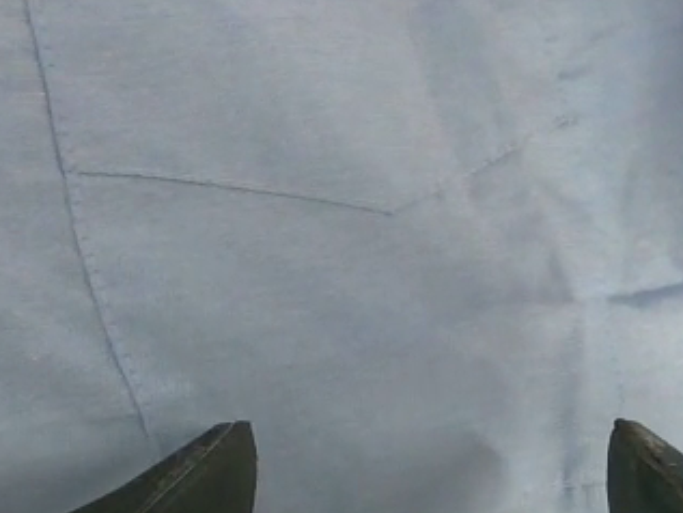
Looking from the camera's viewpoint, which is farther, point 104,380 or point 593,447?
point 593,447

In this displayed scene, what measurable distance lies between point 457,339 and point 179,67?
0.249 ft

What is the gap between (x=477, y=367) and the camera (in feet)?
0.579

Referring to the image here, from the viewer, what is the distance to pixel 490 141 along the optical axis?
18.8 cm

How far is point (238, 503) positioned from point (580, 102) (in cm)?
12.5

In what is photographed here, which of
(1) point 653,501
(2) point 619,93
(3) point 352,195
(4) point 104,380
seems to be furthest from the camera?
(2) point 619,93

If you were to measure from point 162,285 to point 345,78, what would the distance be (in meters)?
0.057

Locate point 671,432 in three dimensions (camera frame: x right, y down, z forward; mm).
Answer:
(80, 42, 194)

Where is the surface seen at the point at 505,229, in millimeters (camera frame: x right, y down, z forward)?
(36, -6, 186)

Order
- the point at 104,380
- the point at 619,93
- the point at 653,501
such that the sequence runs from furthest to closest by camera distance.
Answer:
the point at 619,93
the point at 104,380
the point at 653,501

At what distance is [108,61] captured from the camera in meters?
0.155

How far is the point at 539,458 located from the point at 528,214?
5.5 cm

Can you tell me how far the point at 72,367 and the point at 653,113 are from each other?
0.150 metres

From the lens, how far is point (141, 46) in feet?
0.517

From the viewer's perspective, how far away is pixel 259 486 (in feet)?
0.499

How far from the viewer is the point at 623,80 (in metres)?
0.207

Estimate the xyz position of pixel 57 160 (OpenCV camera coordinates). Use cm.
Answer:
(-4.7, -1.6, 14.8)

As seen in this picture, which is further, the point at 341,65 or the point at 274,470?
the point at 341,65

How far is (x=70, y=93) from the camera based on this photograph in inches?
5.93

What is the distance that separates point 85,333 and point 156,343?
0.012 metres

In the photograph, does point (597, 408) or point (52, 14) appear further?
point (597, 408)

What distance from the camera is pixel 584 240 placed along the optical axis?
0.195 meters

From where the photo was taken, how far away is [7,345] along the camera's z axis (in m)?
0.140
